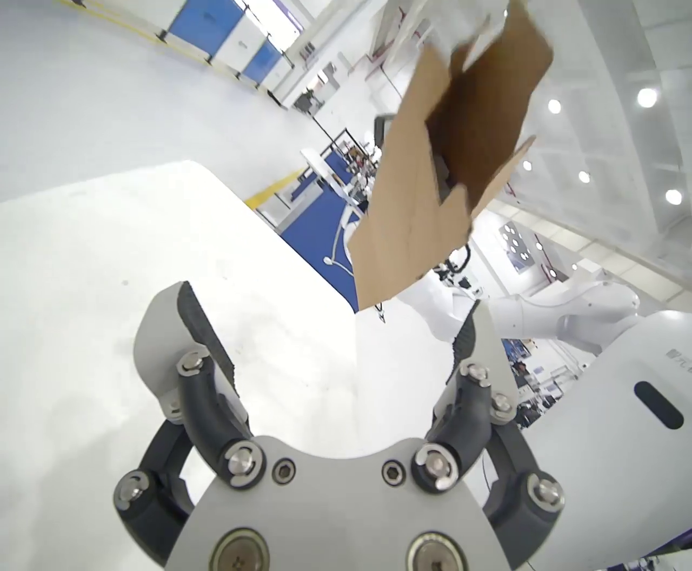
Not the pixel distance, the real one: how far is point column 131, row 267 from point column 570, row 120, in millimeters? 6110 mm
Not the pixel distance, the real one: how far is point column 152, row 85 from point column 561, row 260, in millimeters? 8005 mm
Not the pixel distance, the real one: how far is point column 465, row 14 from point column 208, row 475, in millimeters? 6513 mm
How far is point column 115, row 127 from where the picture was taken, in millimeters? 1535 mm
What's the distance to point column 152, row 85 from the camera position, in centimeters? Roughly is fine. 225 cm
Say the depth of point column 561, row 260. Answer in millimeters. 5881 mm
